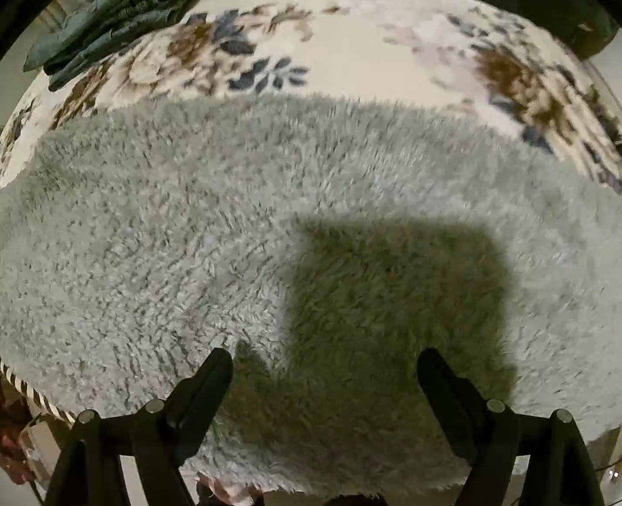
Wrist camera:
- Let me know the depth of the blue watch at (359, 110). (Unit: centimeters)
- This photo doesn't show any blue watch.
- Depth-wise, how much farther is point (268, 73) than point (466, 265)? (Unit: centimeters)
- The distance from the camera to point (268, 73) minus the distance to point (466, 265) comes out to 3.9 centimeters.
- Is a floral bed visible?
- Yes
